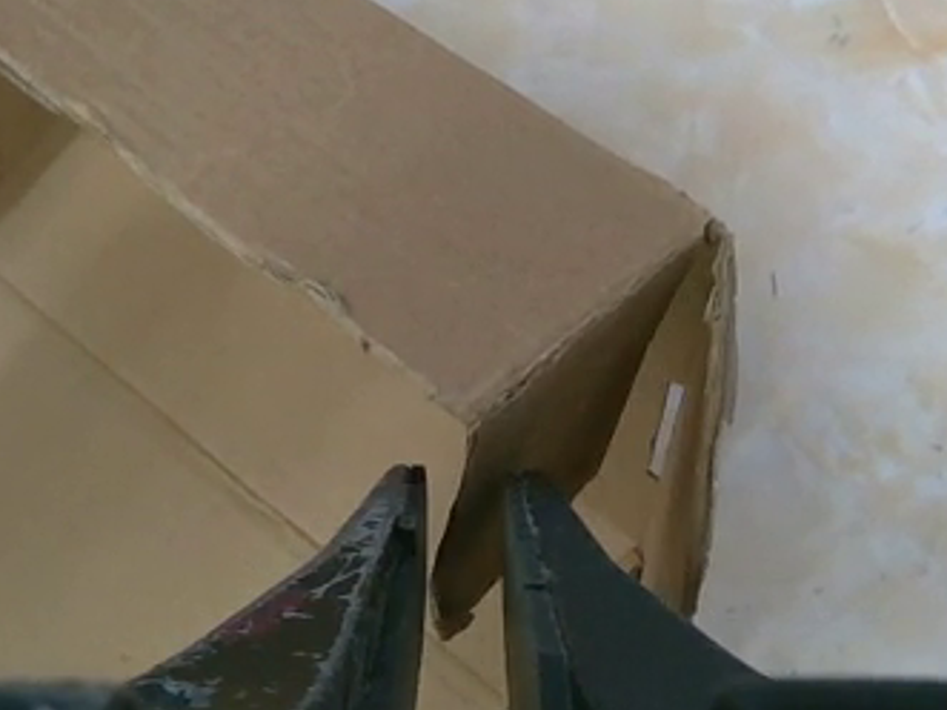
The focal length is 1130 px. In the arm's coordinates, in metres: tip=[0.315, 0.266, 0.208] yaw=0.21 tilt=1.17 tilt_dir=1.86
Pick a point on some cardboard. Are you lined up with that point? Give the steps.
Cardboard: at (204, 201)
Spot straight below the gripper: (578, 606)
Gap right in the image ≈ -0.030 m
Gap up in the image ≈ 0.039 m
Image right, in the arm's axes = (cos(yaw), sin(yaw)) = (cos(0.21), sin(0.21)) = (0.978, 0.208)
Image up, in the arm's axes = (-sin(yaw), cos(yaw)) = (-0.208, 0.978)
Move = gap right × image right + gap up × image up = -0.030 × (0.978, 0.208) + 0.039 × (-0.208, 0.978) = (-0.037, 0.032) m
Goal = tip + move = (0.315, 0.266) + (-0.037, 0.032) = (0.278, 0.298) m
Length of the move = √((-0.037)² + 0.032²) = 0.049 m
Lined up (within 0.02 m)? 0.049 ≥ 0.02, so no
